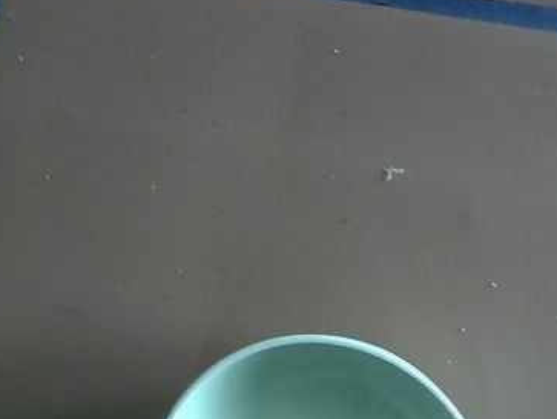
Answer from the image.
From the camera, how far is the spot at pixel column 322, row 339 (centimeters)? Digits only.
26.8
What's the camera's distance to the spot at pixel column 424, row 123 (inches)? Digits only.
12.2
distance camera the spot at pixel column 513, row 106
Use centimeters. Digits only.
30.1
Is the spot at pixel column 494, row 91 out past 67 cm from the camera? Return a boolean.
false
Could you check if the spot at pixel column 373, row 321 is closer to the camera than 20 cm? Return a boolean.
false
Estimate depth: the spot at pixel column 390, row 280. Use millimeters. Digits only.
316
